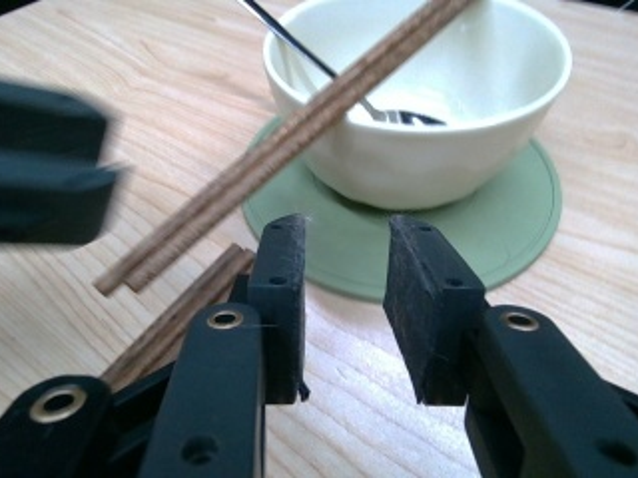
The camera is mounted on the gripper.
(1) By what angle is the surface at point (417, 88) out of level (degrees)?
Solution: 54
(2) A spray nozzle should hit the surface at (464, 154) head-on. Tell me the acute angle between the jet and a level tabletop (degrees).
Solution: 13
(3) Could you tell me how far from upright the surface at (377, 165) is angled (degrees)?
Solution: 15
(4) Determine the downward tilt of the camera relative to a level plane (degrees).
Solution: 50
